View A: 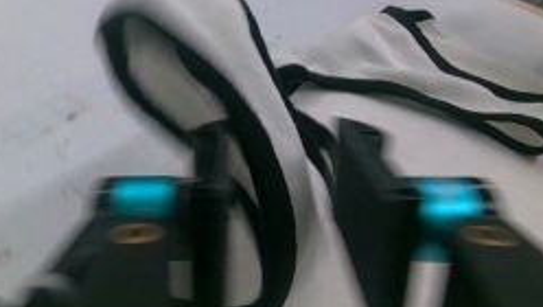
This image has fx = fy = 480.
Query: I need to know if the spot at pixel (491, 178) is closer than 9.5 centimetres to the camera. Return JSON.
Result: {"estimate": false}
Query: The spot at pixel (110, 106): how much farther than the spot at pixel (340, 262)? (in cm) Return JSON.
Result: {"estimate_cm": 3.2}
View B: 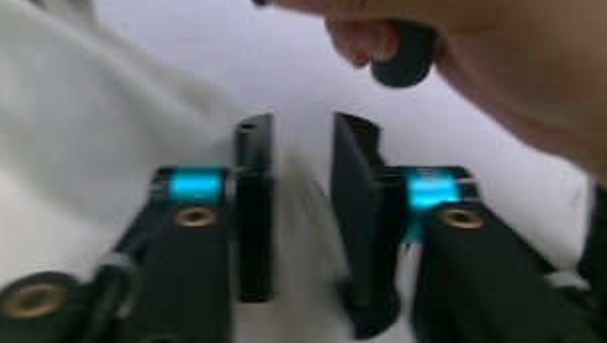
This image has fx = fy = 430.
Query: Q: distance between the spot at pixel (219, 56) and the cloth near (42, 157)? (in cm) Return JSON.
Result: {"estimate_cm": 9.4}
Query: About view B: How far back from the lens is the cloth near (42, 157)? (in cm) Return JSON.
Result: {"estimate_cm": 14.8}
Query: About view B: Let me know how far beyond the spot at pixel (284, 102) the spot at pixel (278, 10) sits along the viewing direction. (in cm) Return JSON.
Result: {"estimate_cm": 3.3}
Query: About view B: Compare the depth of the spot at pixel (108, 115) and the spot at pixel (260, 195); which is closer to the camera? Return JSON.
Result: {"estimate": "spot at pixel (260, 195)"}
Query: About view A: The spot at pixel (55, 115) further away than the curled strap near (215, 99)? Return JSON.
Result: {"estimate": true}
